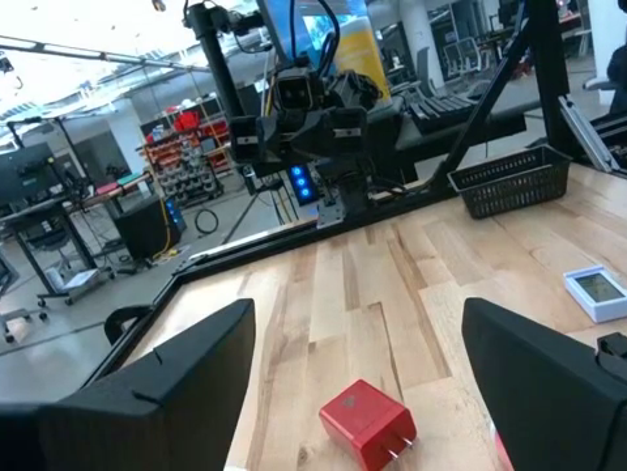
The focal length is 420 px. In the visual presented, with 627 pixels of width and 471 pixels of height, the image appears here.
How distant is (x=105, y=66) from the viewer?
4593 mm

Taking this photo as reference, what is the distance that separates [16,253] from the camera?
14.804 feet

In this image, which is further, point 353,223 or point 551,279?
point 353,223

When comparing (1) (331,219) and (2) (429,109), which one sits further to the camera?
(2) (429,109)

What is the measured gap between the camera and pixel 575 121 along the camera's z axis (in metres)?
0.654

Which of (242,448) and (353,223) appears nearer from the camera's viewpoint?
(242,448)

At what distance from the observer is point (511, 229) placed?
54.3cm

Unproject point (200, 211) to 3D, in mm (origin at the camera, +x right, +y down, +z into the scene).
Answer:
(-1455, -310, 5502)

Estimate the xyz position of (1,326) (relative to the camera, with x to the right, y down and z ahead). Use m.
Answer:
(-3.004, 0.877, 4.105)

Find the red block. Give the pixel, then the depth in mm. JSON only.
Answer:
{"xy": [367, 421], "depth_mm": 285}

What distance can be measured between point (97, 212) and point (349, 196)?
5.158m

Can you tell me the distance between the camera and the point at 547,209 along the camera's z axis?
0.557m

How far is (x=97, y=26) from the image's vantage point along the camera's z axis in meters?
4.405

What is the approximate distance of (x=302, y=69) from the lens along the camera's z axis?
55.4cm

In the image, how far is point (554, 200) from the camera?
575mm

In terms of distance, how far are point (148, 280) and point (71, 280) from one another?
1090 millimetres

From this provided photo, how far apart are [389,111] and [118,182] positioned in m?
4.568

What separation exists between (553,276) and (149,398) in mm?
444
